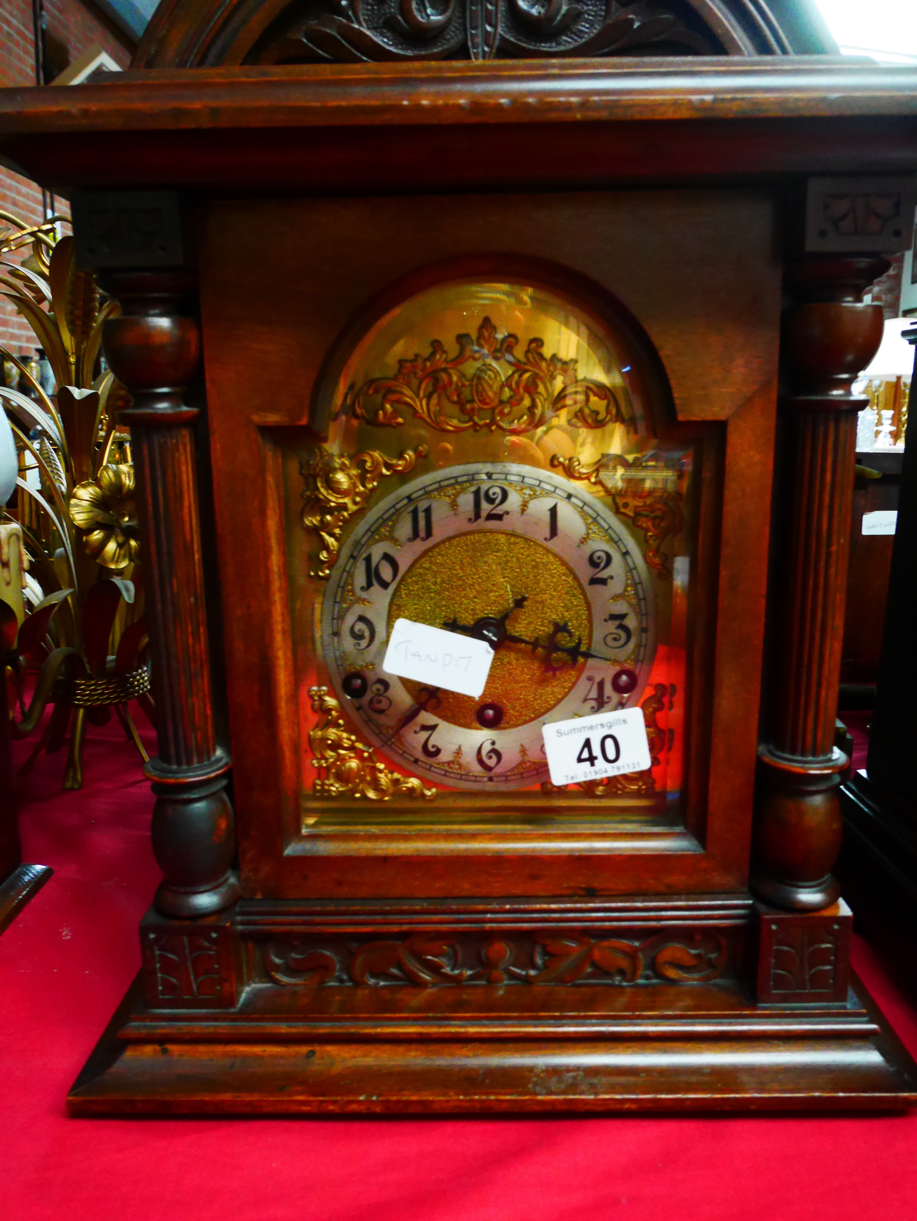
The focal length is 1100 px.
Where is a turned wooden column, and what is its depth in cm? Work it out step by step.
Pixel: (816, 582)
Edges: (791, 910), (835, 255)
Size in pixels = sqrt((835 - 791)^2 + (910 - 255)^2) = 656 px
Real size: about 26.7 cm
Distance from the camera = focal length * real size / size in pixels = 1100 * 26.7 / 656 = 44.8 cm
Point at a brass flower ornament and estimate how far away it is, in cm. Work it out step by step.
Pixel: (108, 515)
Edges: (104, 467), (112, 567)
Size in pixels = sqrt((112 - 104)^2 + (567 - 467)^2) = 100 px
Real size: about 6.0 cm
Distance from the camera = focal length * real size / size in pixels = 1100 * 6.0 / 100 = 66.0 cm
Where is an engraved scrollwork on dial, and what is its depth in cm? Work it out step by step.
Pixel: (486, 388)
Edges: (347, 388), (613, 391)
Size in pixels = sqrt((613 - 347)^2 + (391 - 388)^2) = 266 px
Real size: about 10.9 cm
Distance from the camera = focal length * real size / size in pixels = 1100 * 10.9 / 266 = 45.1 cm
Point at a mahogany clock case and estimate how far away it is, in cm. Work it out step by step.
Pixel: (279, 421)
Edges: (464, 895), (503, 197)
Size in pixels = sqrt((503 - 464)^2 + (895 - 197)^2) = 699 px
Real size: about 28.4 cm
Distance from the camera = focal length * real size / size in pixels = 1100 * 28.4 / 699 = 44.7 cm
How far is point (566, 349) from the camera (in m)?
0.450
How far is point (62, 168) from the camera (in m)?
0.406
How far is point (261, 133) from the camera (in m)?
0.395
